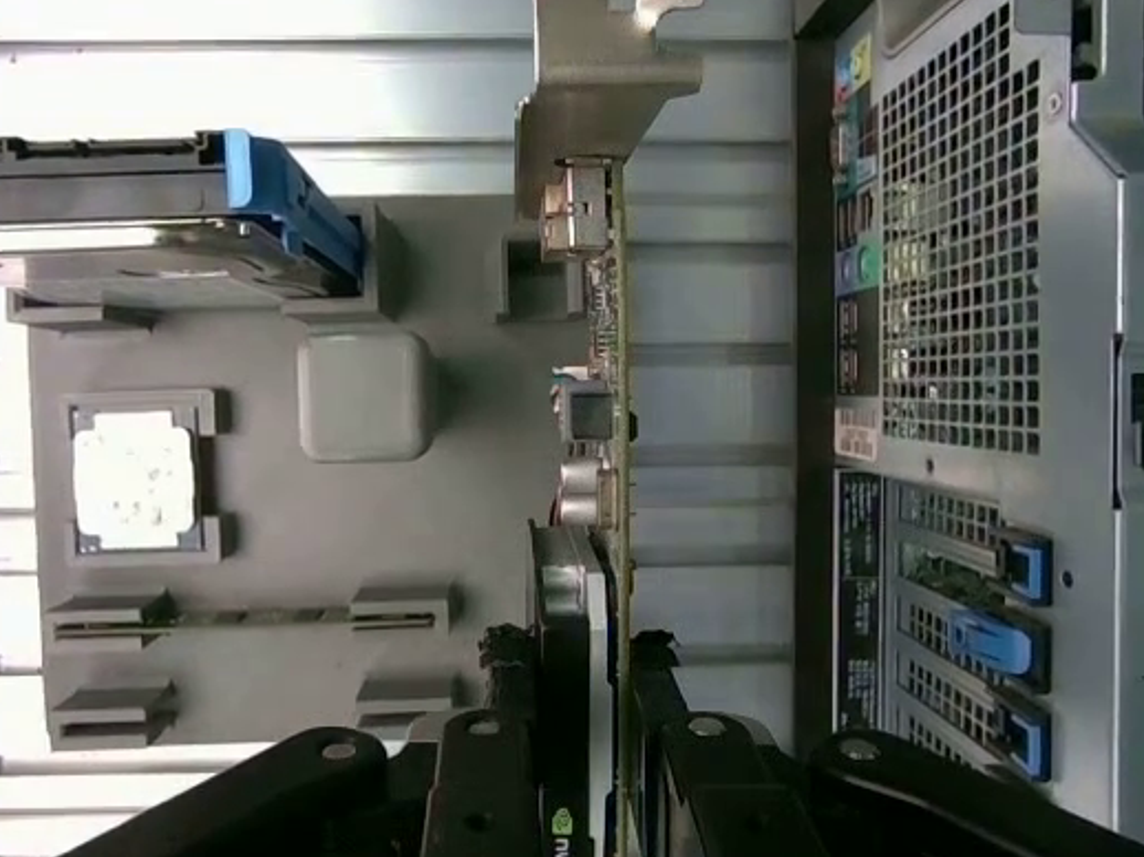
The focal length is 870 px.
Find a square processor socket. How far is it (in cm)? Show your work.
Pixel: (138, 442)
Opposite edges: (143, 394), (146, 564)
Apparent size = √((146 − 143)² + (564 − 394)²) = 170 px
True size ≈ 6.3 cm
Distance from the camera = focal length × true size / apparent size = 870 × 6.3 / 170 = 32.2 cm
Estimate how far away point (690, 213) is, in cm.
33.8
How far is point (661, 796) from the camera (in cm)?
10.8
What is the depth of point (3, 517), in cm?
33.8
